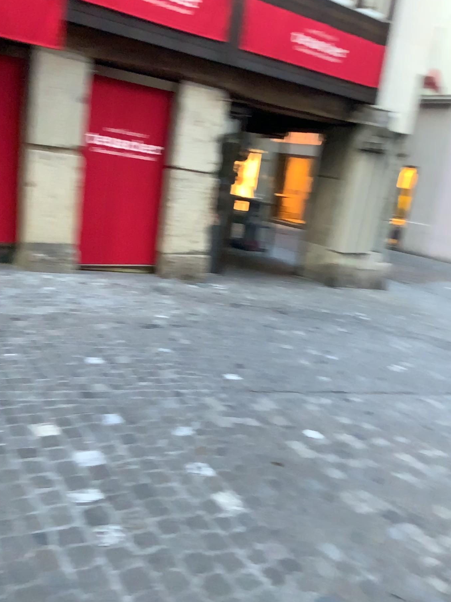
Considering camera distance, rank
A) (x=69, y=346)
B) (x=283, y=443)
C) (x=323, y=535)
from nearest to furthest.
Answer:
(x=323, y=535)
(x=283, y=443)
(x=69, y=346)

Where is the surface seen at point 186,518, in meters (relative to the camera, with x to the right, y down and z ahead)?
(-0.15, 0.86, 2.10)

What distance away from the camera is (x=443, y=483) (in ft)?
9.37

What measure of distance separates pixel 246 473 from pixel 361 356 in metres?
2.72

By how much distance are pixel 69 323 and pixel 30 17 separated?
7.98 ft

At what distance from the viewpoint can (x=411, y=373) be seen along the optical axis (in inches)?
187

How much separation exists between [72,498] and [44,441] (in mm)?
460

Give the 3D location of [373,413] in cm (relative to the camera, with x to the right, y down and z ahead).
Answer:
(102, 77, 364)

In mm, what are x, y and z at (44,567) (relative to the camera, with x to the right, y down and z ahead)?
(-575, 849, 1700)

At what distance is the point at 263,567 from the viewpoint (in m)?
1.90

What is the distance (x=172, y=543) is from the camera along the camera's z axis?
6.35 feet

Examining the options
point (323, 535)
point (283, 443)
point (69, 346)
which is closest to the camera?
point (323, 535)

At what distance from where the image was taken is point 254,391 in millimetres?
3619

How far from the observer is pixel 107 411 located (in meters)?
2.86

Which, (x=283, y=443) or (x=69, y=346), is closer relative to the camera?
(x=283, y=443)

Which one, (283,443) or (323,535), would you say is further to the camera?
(283,443)

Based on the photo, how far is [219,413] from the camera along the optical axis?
3141mm

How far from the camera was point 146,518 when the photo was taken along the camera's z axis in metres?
2.04

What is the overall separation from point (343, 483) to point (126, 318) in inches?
99.2

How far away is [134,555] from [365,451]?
1.64 metres

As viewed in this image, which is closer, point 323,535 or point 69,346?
point 323,535

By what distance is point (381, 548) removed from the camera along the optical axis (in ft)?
7.08

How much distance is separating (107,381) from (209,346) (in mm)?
1256
